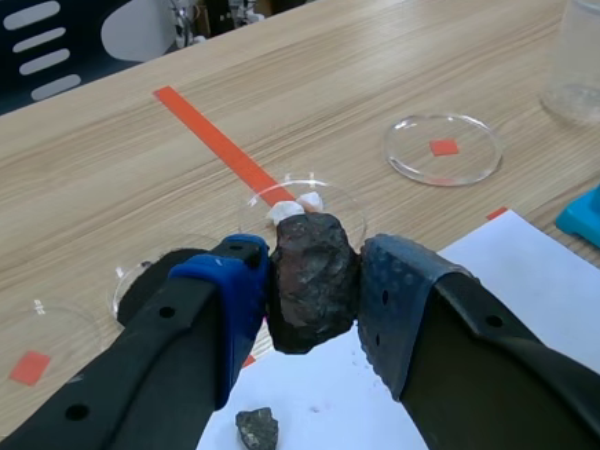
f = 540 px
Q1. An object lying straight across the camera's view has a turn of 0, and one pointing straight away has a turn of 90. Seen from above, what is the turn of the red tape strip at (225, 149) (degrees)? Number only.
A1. 52

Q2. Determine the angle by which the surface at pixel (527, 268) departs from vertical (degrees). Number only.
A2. 89

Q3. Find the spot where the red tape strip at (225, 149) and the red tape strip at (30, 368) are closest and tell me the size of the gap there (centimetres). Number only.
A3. 19

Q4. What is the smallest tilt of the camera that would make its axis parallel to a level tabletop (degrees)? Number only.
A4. 44

